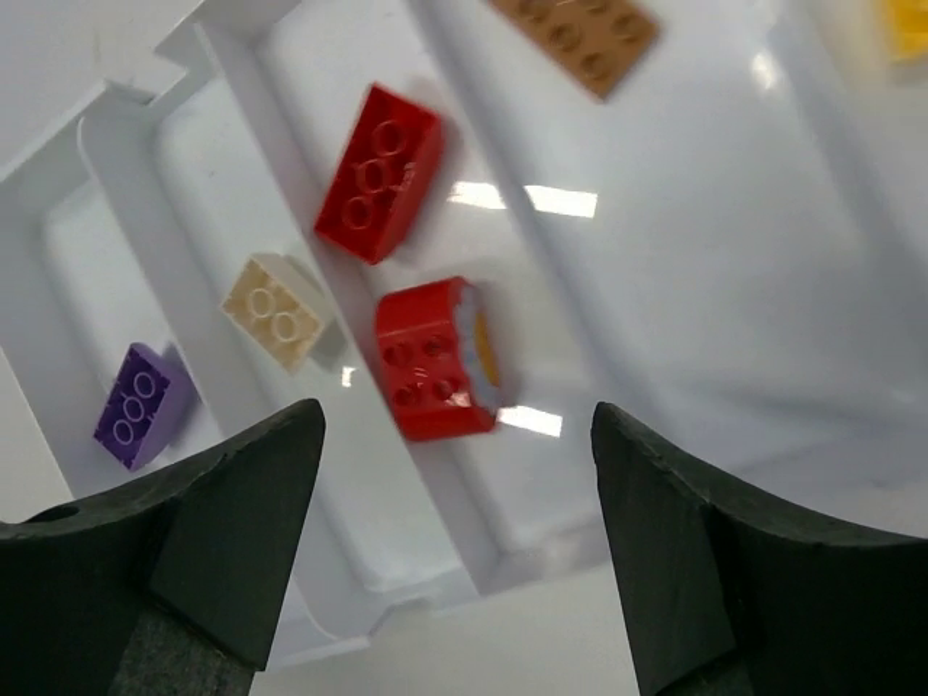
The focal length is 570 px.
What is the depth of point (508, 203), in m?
0.229
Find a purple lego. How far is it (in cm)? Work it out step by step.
Position in the image: (150, 399)
Edge pixels: (109, 396), (180, 425)
Size in the image = sqrt((180 - 109)**2 + (425 - 396)**2) = 77 px
Physical size ~ 3.8 cm
Depth = focal length * physical size / size in the image = 570 * 3.8 / 77 = 28.1 cm
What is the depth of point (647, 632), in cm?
10.1
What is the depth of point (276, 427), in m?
0.122
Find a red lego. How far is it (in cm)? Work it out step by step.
Position in the image: (392, 158)
Edge pixels: (350, 252), (414, 104)
Size in the image = sqrt((414 - 350)**2 + (252 - 104)**2) = 161 px
Physical size ~ 6.2 cm
Depth = focal length * physical size / size in the image = 570 * 6.2 / 161 = 22.0 cm
